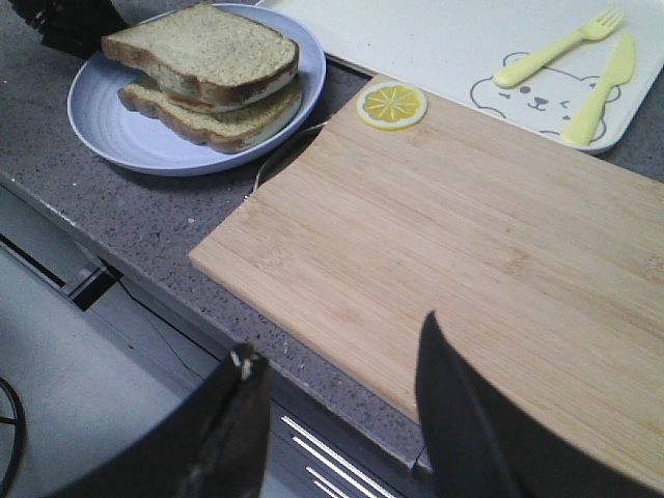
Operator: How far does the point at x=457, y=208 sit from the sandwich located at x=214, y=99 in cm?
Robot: Looks like 19.9 cm.
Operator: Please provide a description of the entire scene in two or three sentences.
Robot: A light wooden board with a lemon-slice design near one corner rests on a dark speckled countertop. Beside it are a pale blue plate holding slices of bread stacked like a sandwich and a white tray with a cartoon animal face, on which a pale yellow fork and knife lie. Two dark gripper fingers extend into the view from the bottom edge.
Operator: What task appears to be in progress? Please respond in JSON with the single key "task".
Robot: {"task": "preparing or serving a sandwich"}
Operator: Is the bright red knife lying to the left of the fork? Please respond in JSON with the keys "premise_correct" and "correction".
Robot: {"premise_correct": false, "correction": "The knife is pale yellow rather than bright red, and it lies to the right of the fork."}
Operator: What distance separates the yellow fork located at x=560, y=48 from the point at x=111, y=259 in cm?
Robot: Somewhere around 42.7 cm.
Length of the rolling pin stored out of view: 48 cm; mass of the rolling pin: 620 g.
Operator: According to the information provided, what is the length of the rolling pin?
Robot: 48 cm
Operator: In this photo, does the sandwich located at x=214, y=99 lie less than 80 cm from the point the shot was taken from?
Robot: yes
